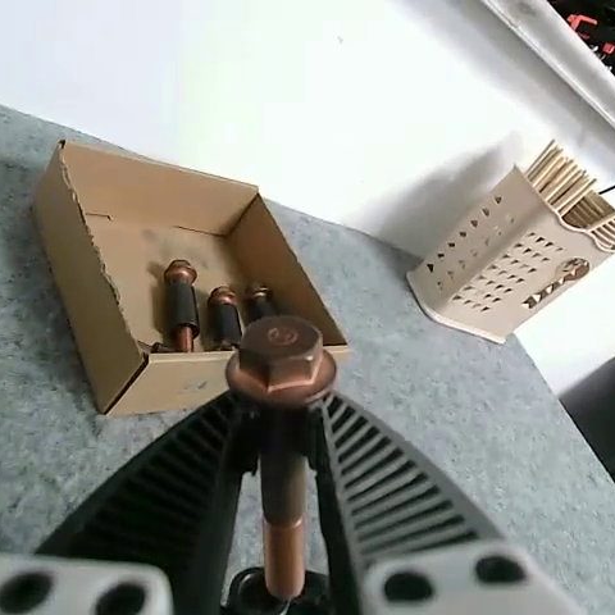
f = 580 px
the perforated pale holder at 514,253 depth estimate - 23.1 in
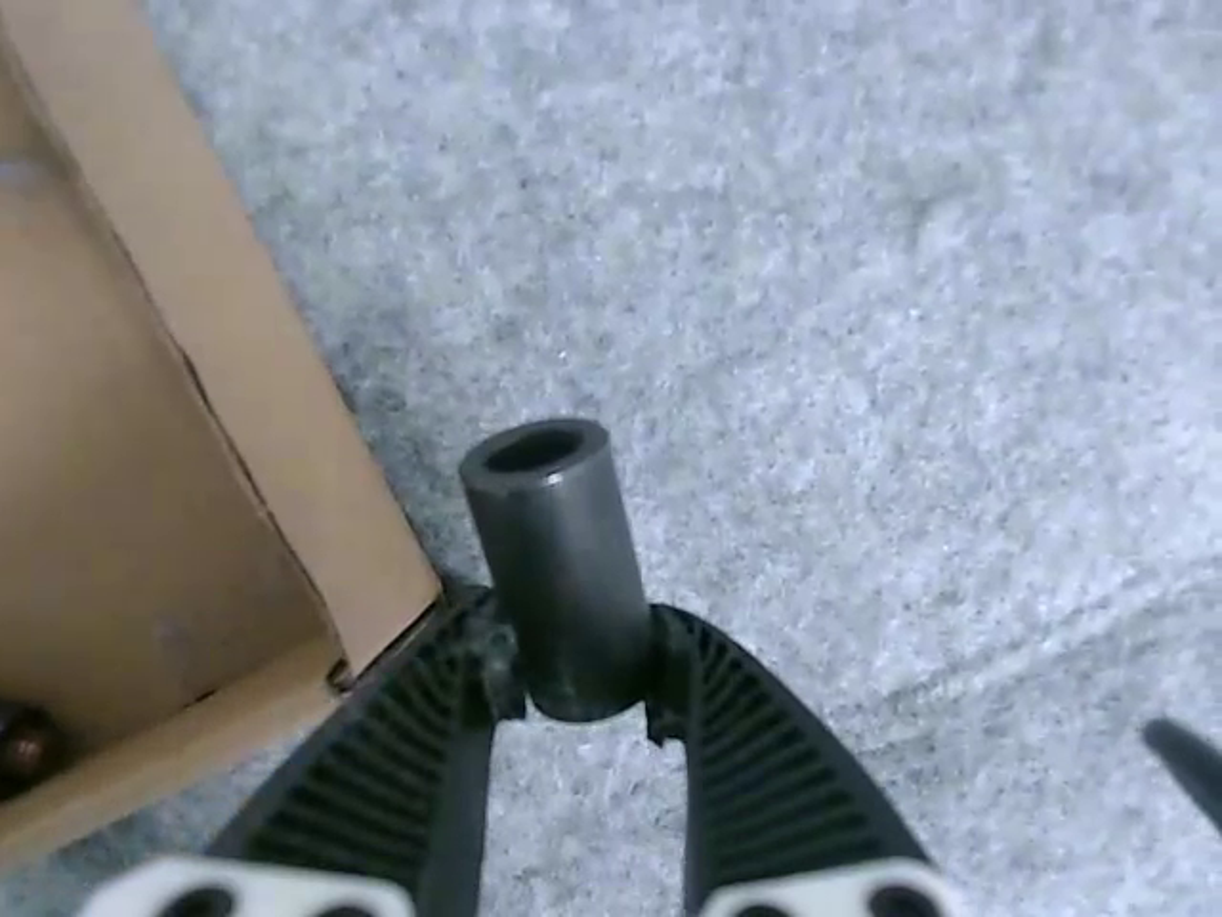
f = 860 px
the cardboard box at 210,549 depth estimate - 6.9 in
